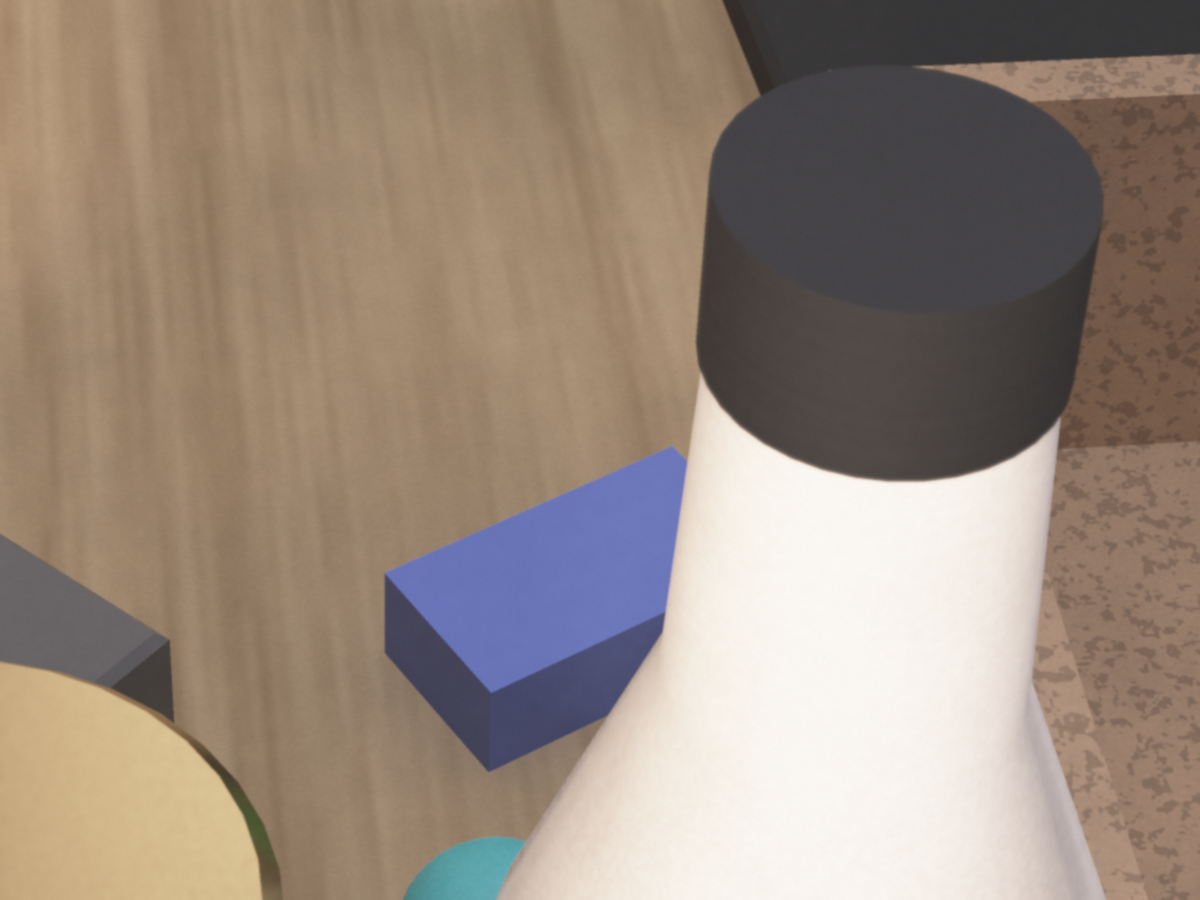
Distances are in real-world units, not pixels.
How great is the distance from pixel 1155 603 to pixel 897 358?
0.308 m

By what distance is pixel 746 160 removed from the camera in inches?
10.86

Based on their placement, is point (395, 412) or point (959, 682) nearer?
point (959, 682)

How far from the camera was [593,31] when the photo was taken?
2.217 feet

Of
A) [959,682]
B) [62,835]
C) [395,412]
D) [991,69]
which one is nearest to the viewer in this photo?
[959,682]

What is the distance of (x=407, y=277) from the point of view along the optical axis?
2.039 ft

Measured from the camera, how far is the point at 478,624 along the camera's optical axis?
1.762 feet

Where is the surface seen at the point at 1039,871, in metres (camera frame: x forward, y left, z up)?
(0.312, -0.038, -0.036)

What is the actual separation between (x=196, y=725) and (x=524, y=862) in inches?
8.47

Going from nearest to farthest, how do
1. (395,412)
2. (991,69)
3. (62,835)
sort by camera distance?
(62,835) < (991,69) < (395,412)

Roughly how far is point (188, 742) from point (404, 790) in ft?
0.641

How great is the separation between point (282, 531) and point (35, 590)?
0.286 ft

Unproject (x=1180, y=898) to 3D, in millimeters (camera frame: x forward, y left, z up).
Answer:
(522, -84, -65)

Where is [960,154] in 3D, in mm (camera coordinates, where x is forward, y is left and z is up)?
(278, -28, 23)

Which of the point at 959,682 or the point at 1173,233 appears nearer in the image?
the point at 959,682

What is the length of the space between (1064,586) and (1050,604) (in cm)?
10.6

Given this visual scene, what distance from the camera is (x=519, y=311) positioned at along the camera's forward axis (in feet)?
2.021

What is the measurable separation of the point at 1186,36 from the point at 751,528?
39.8 cm

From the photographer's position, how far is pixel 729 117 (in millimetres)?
658

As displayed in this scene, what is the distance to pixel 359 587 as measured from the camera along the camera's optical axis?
1.857ft

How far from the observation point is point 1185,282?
1.871 feet

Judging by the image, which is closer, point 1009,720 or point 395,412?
point 1009,720

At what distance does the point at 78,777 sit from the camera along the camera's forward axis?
1.107 ft
